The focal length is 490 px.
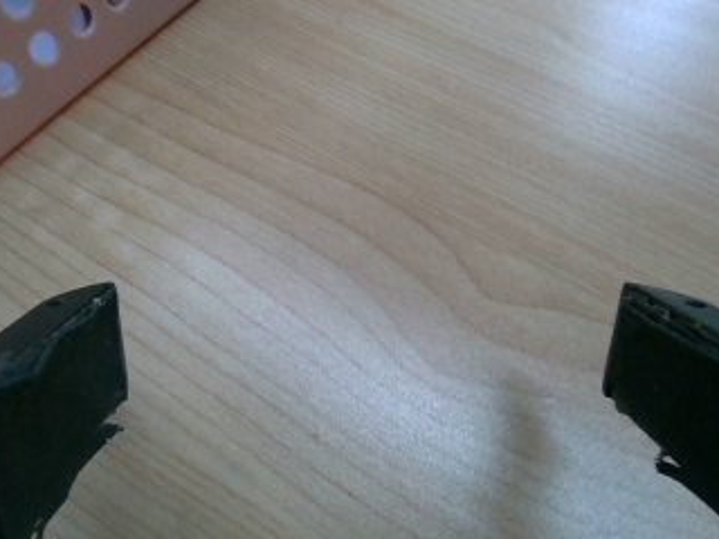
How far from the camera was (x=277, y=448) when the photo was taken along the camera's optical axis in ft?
0.37

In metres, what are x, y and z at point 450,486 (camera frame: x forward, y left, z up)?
(0.111, -0.020, -0.048)

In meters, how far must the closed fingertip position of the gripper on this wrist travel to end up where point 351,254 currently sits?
0.03

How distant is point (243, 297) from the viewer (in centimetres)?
12.8

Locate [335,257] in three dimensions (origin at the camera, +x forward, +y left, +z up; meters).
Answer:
(0.135, 0.007, 0.003)

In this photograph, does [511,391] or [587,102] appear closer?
[511,391]

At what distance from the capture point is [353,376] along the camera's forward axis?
12.0 cm

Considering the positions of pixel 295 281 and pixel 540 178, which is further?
pixel 540 178

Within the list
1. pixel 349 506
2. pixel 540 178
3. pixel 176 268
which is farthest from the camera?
pixel 540 178

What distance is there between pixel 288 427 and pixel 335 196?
6.7cm

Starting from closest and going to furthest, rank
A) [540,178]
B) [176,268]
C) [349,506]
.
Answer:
1. [349,506]
2. [176,268]
3. [540,178]

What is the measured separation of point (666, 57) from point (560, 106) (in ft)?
0.15

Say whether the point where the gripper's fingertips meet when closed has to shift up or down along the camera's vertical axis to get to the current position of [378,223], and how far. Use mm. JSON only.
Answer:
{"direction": "up", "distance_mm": 20}

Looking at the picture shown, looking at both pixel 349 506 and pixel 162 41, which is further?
pixel 162 41

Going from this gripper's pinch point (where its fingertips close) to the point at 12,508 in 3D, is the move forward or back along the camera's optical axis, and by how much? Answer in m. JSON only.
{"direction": "back", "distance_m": 0.058}

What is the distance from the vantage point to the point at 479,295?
0.434 ft

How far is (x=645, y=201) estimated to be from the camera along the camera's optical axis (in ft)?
0.49

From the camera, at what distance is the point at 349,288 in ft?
0.43

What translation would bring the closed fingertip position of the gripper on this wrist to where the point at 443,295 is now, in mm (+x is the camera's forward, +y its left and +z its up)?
(19, -22, 0)

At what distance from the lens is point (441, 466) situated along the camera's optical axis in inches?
4.43

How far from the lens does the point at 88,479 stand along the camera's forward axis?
10.6cm

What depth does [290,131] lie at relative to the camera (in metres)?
0.15

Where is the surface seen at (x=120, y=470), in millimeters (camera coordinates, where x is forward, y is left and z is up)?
(107, 55, -46)

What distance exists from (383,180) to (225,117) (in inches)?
2.19

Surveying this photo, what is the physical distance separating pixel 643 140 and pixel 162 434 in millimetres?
164
